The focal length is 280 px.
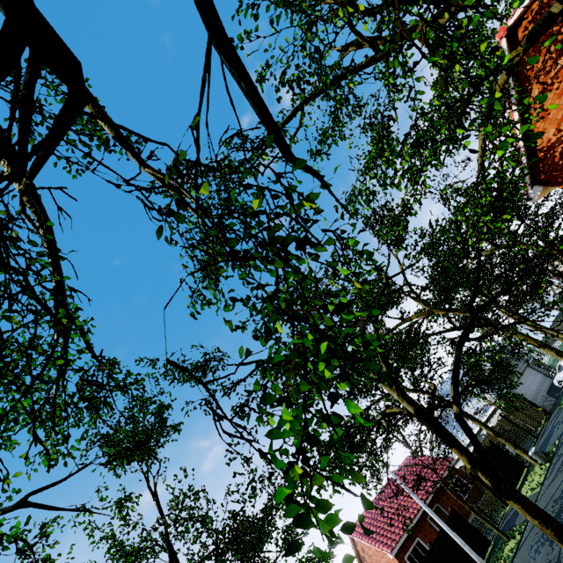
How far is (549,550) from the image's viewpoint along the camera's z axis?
11.9 meters

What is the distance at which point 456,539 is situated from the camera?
1567cm

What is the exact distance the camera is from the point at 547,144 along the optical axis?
36.0 feet

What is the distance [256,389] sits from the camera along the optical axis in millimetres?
2152

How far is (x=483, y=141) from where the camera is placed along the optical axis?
8211mm

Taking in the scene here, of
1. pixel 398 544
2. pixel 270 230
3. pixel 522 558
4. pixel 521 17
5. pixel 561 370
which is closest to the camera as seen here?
pixel 270 230

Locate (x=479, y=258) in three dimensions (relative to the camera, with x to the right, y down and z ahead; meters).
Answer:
(5.59, -0.66, 7.93)

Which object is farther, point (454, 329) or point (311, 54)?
point (454, 329)

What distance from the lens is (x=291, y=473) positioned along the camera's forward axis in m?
2.39

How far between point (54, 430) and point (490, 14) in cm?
1135

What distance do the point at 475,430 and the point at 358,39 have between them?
4113 cm

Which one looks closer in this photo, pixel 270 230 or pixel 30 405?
pixel 270 230

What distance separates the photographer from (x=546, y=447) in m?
20.6

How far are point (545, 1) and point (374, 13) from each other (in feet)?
30.2

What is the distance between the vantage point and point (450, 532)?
52.2 ft

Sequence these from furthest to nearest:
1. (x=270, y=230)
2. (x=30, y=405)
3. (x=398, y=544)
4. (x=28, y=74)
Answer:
1. (x=398, y=544)
2. (x=30, y=405)
3. (x=28, y=74)
4. (x=270, y=230)

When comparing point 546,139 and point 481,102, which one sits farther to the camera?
point 546,139

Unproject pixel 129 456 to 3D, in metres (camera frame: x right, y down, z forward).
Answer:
(-6.95, 8.00, 12.90)

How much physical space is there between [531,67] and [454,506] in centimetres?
3112

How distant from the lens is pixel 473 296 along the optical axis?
8242mm

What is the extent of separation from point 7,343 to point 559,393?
133ft

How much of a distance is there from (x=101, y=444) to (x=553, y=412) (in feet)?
114

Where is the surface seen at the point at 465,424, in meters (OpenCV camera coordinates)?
(5.75, 4.46, 8.79)
